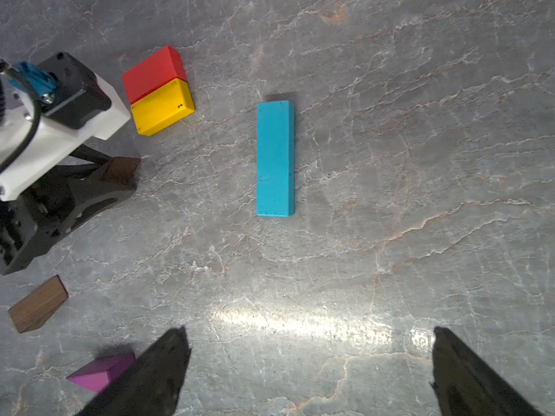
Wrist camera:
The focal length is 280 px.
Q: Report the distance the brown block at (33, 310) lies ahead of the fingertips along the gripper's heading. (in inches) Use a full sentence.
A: For the fingertips to be even with the brown block at (33, 310), the arm must advance 6.1 in.
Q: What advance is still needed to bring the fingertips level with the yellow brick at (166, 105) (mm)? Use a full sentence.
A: Along the gripper's pointing direction, the yellow brick at (166, 105) lies ahead of the fingertips by 199 mm.
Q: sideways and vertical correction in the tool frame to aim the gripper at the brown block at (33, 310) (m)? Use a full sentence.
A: In the gripper frame, pointing the fingers straight at the brown block at (33, 310) calls for a shift of 0.299 m left and 0.160 m down.
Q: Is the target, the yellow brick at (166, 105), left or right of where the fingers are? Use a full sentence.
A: To bring the tool in line with the yellow brick at (166, 105), nudge it left.
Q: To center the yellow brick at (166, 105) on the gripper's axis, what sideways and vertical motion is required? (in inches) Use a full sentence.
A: Aligning the claw with the yellow brick at (166, 105) in the end effector's frame takes 5.0 in left and 1.5 in up.
